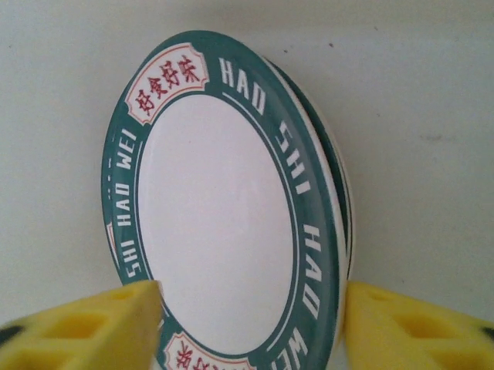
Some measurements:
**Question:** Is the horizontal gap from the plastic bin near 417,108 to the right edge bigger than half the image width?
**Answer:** No.

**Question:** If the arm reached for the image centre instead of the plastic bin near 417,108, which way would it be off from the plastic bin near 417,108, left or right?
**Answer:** Left.

